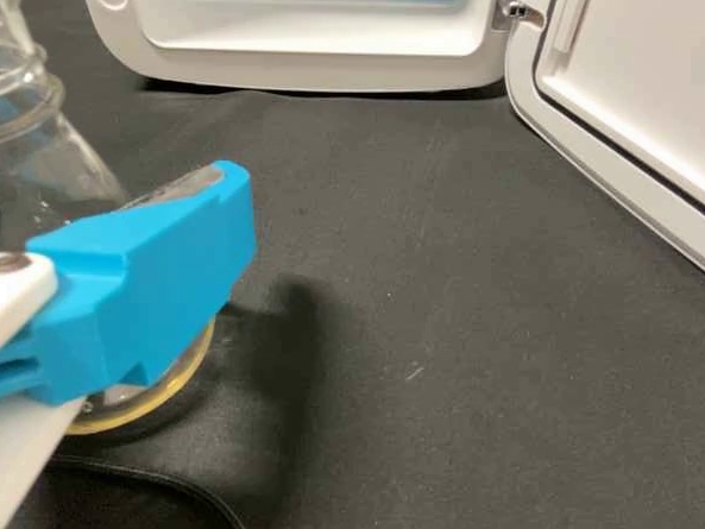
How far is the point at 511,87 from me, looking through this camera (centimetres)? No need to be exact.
about 35 centimetres
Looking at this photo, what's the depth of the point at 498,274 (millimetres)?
about 257 millimetres
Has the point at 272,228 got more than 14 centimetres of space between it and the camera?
yep
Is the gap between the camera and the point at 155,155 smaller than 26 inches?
yep
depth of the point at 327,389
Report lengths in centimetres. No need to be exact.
about 21 centimetres
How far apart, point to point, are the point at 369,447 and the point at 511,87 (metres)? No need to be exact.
about 0.27 metres
